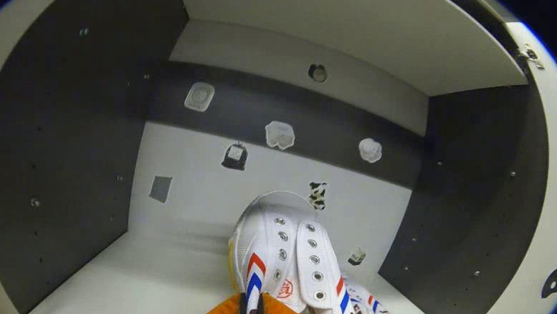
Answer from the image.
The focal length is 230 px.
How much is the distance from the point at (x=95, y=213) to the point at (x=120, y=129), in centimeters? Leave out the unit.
11.7
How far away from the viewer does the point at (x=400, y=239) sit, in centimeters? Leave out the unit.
35.6
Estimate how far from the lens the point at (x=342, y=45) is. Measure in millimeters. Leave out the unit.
335
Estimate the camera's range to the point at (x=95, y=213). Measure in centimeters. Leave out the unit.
19.7
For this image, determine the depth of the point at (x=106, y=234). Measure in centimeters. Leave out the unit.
22.5
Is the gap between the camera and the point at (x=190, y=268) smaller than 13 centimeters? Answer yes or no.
no
